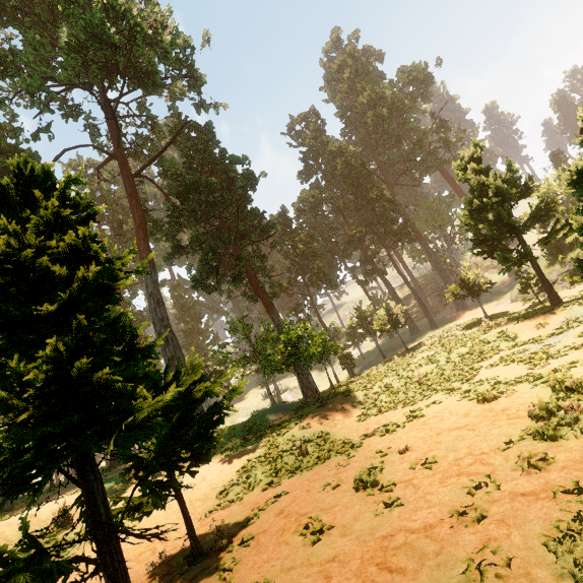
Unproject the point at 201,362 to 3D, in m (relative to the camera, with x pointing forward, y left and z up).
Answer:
(5.89, 1.64, -1.29)

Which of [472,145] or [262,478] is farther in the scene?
[472,145]

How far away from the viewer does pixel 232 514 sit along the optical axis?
36.5ft

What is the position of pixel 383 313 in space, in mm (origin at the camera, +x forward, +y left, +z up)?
(33782, -9492, -2270)

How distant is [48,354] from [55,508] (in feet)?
55.7

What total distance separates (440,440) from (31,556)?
32.0ft

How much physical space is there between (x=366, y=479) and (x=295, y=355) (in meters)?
10.6

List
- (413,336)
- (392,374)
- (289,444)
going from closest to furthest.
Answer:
(289,444) → (392,374) → (413,336)

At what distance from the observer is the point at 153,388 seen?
5.99 metres

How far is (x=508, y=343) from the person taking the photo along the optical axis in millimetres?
17737

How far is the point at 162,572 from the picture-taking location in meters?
9.07

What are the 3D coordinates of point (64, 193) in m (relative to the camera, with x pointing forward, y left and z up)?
(4.97, 3.51, 1.51)

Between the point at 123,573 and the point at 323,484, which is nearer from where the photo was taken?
the point at 123,573

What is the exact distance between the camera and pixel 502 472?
700cm

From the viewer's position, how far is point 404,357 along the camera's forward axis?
30500 mm

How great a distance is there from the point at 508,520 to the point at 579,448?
2592mm

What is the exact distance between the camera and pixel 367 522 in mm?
7210

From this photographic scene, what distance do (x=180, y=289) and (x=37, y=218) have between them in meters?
55.7

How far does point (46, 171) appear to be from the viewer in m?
5.53

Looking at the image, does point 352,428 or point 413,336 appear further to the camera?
point 413,336

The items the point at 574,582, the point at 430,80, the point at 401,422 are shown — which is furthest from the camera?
the point at 430,80

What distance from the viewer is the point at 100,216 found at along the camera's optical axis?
153 feet

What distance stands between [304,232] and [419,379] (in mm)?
36270
